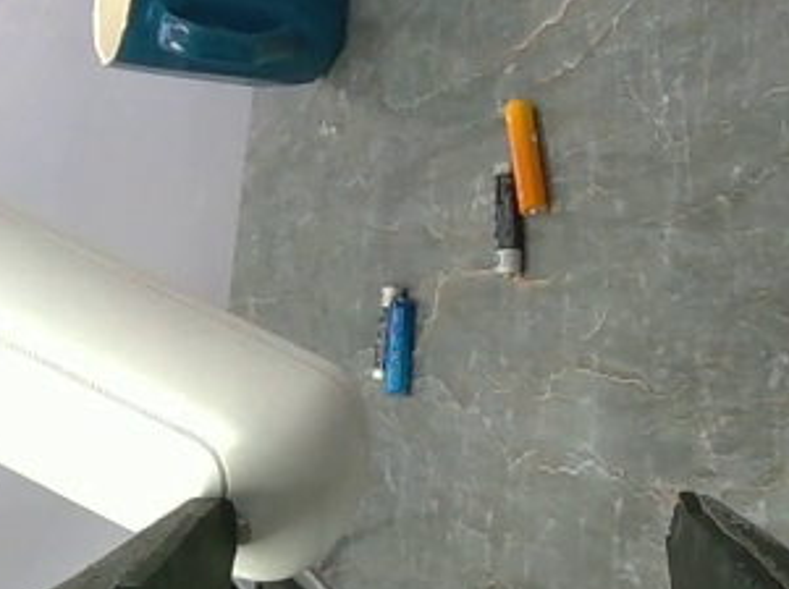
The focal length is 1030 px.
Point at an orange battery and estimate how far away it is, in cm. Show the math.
Position in the image: (522, 116)
Edge pixels: (517, 99), (535, 213)
Size in pixels = sqrt((535 - 517)**2 + (213 - 99)**2) = 115 px
Real size ~ 4.4 cm
Depth = focal length * real size / size in pixels = 1030 * 4.4 / 115 = 39.4 cm
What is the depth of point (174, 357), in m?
0.144
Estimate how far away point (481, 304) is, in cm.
40.7
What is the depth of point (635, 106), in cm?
33.0
